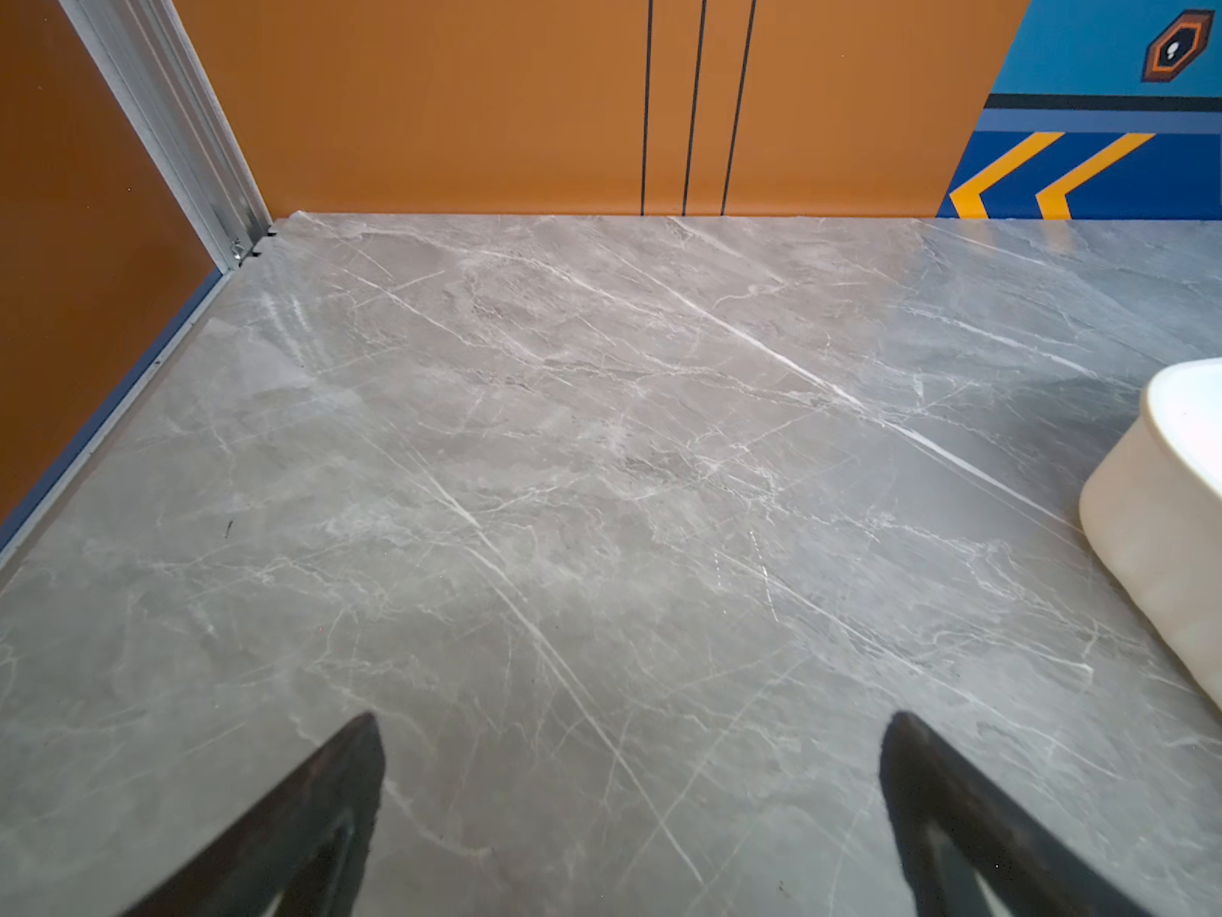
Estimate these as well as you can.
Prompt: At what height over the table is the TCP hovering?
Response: 9.3 cm

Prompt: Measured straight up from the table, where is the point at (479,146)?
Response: 3.7 cm

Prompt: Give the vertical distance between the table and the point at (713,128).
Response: 5.1 cm

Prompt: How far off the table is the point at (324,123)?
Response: 5.1 cm

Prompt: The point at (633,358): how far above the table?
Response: 0.0 cm

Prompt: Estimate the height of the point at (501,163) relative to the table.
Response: 2.4 cm

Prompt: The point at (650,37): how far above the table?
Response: 10.6 cm

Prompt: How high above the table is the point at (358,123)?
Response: 5.1 cm

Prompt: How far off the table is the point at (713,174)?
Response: 1.7 cm

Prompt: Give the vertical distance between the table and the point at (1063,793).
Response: 0.0 cm

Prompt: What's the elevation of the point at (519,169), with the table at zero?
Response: 2.0 cm

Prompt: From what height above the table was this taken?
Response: 19.7 cm

